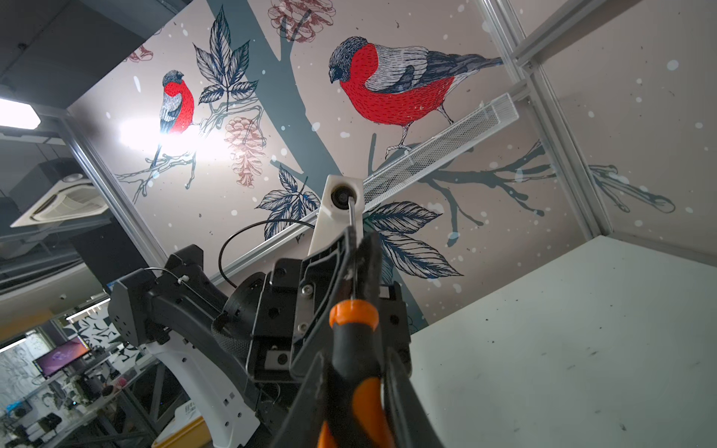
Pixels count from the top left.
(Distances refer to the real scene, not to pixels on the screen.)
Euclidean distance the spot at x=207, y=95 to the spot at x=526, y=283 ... 879 mm
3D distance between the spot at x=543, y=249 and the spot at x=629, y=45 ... 411 mm
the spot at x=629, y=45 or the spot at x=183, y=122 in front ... the spot at x=629, y=45
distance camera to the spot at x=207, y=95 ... 646 mm
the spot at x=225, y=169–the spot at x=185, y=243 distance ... 237 mm
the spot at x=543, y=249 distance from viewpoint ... 632 mm
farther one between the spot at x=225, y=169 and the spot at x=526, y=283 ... the spot at x=225, y=169
